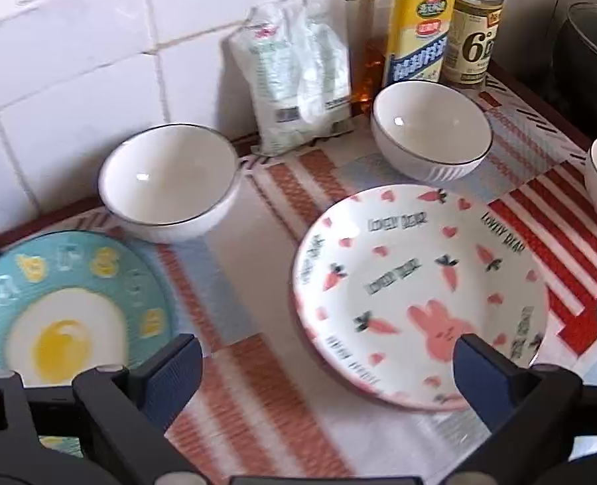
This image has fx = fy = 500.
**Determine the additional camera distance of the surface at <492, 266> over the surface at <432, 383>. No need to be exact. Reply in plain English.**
The surface at <492, 266> is more remote from the camera than the surface at <432, 383> by 0.06 meters.

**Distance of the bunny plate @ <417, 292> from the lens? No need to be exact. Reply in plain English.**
Looking through the camera, the bunny plate @ <417, 292> is about 0.39 meters away.

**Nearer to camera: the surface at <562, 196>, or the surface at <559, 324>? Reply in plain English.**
Of the surface at <562, 196> and the surface at <559, 324>, the shallower in depth is the surface at <559, 324>.

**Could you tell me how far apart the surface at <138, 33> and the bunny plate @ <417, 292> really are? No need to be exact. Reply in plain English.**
The direct distance between the surface at <138, 33> and the bunny plate @ <417, 292> works out to 0.31 meters.

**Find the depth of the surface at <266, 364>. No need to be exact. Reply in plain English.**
In camera coordinates, the surface at <266, 364> has a depth of 0.36 meters.

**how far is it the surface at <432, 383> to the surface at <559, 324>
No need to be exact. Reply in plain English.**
The vector from the surface at <432, 383> to the surface at <559, 324> has a length of 0.14 meters.

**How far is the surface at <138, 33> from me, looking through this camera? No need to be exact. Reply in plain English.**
The distance between the camera and the surface at <138, 33> comes out to 0.37 meters.

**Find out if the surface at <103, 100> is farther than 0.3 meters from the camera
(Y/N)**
Y

